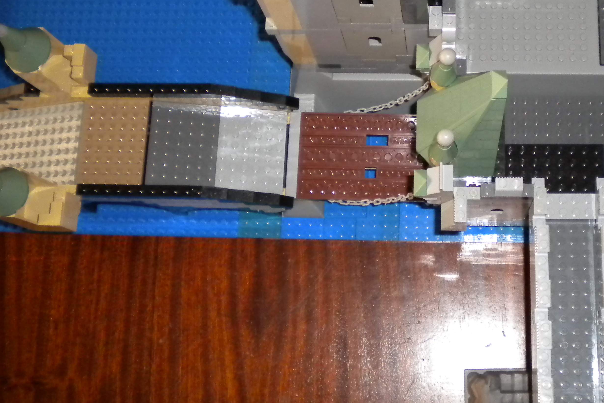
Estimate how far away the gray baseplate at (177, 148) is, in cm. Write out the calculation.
Opposite edges: (181, 102), (181, 184)
True span: about 5.9 cm
Apparent span = 184 - 102 = 82 px
Focal length: about 910 px
Distance from the camera = focal length * true span / apparent span = 910 * 5.9 / 82 = 65.5 cm
